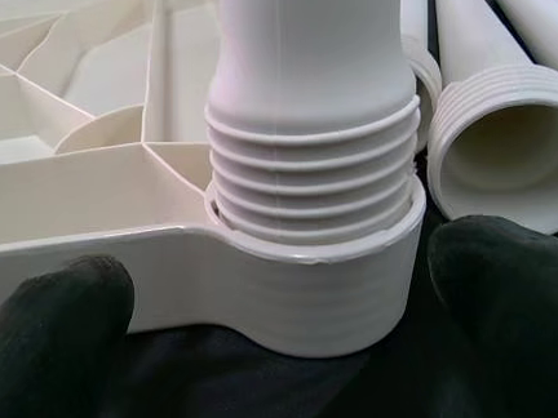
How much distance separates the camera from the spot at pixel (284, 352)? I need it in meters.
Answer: 0.134 meters
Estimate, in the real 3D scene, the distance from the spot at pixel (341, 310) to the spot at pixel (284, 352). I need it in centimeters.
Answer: 2.1 centimeters
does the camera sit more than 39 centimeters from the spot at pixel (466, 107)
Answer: no
